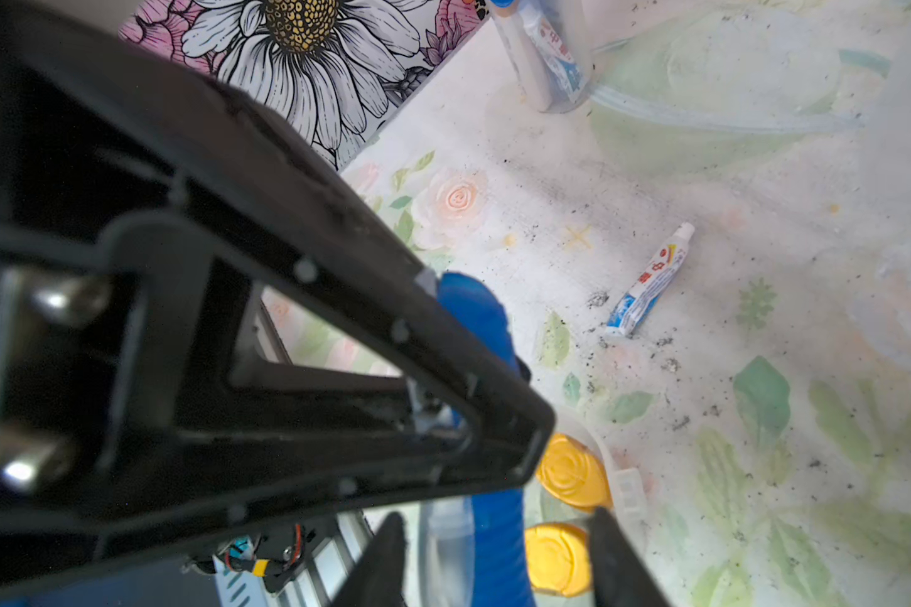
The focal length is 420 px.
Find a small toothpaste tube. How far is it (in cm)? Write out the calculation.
Position in the image: (665, 262)
Endpoints: (614, 332), (694, 227)
Span in pixels = sqrt((694 - 614)**2 + (332 - 227)**2) = 132 px
Actual span ~ 9.5 cm
Depth = focal length * actual span / span in pixels = 420 * 9.5 / 132 = 30.2 cm
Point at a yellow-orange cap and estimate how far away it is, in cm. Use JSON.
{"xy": [557, 542], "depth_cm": 16.4}
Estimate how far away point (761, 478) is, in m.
0.25
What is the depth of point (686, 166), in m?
0.34
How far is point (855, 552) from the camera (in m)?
0.22
